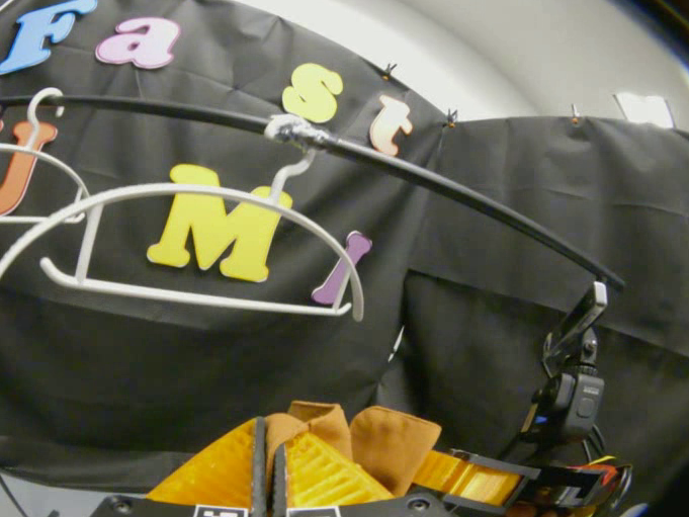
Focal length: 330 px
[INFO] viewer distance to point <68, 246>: 0.52 m
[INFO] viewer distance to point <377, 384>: 1.13 m
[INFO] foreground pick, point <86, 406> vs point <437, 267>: Point <86, 406>
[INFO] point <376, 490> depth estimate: 0.08 m
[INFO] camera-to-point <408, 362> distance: 1.09 m
